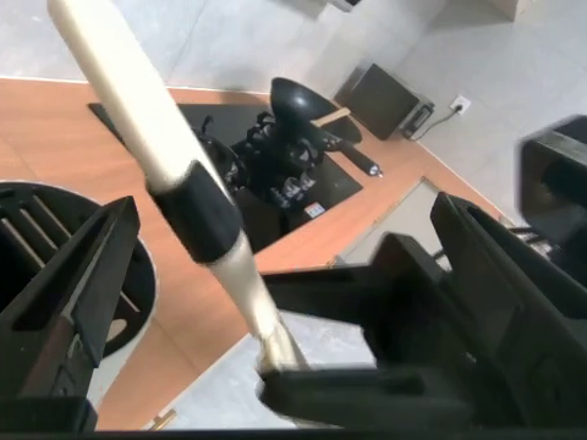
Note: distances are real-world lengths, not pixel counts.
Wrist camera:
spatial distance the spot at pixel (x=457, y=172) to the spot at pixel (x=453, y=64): 0.49 m
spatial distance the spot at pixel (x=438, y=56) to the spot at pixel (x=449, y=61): 0.06 m
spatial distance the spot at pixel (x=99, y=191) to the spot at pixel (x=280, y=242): 0.30 m
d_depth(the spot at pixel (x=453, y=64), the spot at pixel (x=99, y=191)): 1.27 m
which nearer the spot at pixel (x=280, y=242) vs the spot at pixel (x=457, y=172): the spot at pixel (x=280, y=242)
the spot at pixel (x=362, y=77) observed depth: 1.68 m
